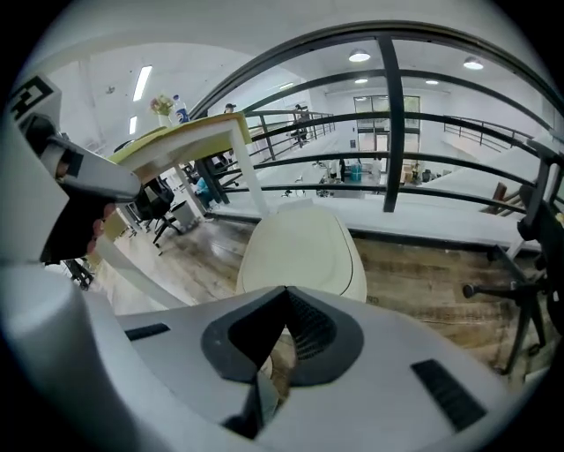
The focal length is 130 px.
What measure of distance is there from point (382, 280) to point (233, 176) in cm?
180.4

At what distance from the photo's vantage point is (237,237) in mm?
1005

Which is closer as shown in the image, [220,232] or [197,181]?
[220,232]

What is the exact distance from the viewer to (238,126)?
1.857 feet

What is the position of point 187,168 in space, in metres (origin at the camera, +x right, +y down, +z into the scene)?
(-1.308, -0.730, 1.479)

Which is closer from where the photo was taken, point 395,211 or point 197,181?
point 395,211

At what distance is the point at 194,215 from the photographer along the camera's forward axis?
4.843ft

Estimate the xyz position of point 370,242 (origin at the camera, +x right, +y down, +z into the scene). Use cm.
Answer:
(46.0, 10.6, 63.5)

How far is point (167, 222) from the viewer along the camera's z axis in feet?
4.569

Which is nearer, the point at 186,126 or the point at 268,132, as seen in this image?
the point at 186,126

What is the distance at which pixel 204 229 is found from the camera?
126.5cm

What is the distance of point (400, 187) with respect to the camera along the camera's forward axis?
20.76 inches

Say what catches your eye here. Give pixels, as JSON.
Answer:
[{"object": "lid", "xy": [304, 247]}]

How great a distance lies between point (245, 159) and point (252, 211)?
0.491 m

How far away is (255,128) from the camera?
180.7 centimetres

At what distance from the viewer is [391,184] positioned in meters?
0.536

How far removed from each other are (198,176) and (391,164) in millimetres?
1977

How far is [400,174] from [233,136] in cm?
82.3
